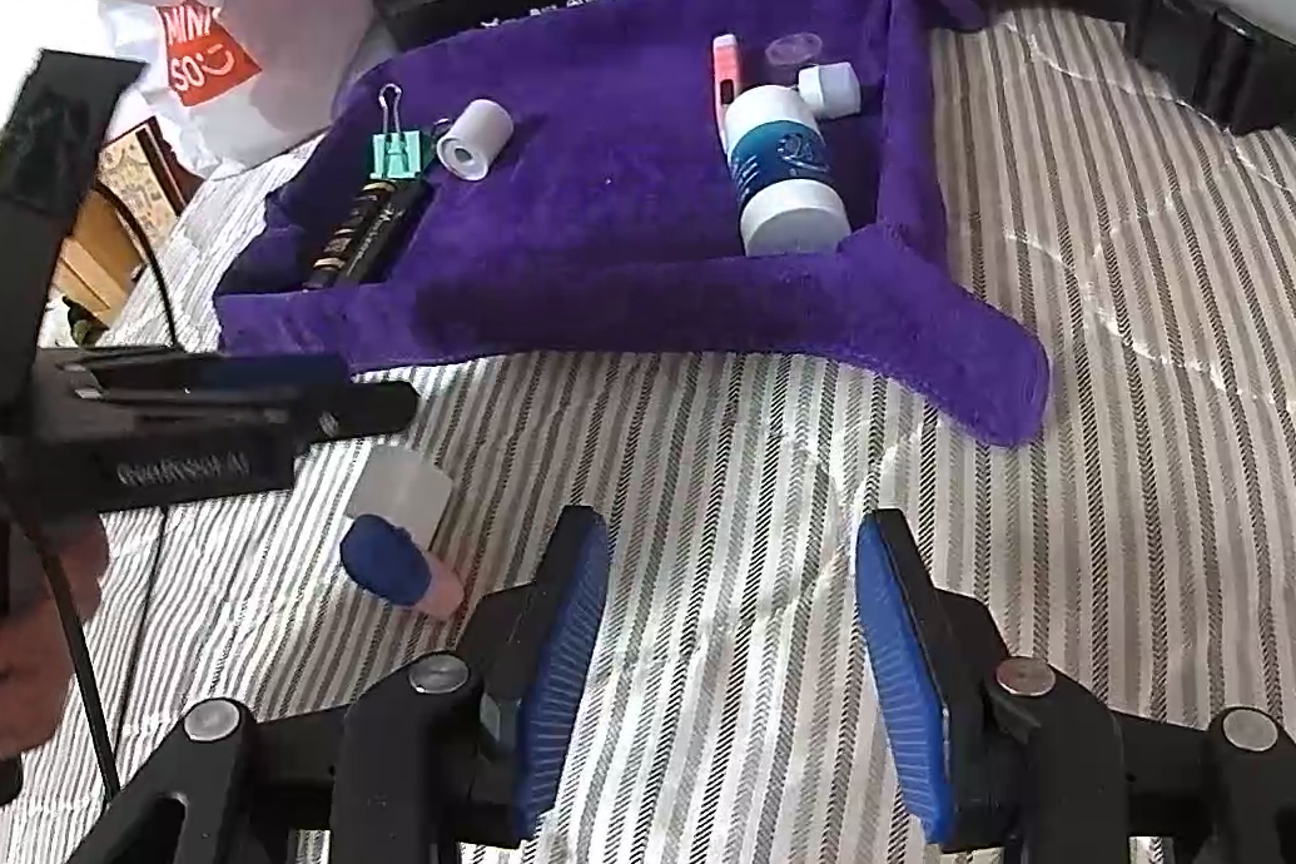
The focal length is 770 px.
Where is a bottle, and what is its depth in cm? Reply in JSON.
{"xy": [789, 202], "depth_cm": 24.4}
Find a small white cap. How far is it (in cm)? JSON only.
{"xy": [830, 89], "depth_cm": 30.4}
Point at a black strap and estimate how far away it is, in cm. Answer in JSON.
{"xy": [1234, 72], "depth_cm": 24.4}
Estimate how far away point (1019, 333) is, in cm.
20.8
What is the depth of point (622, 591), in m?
0.219
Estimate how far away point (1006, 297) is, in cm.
24.5
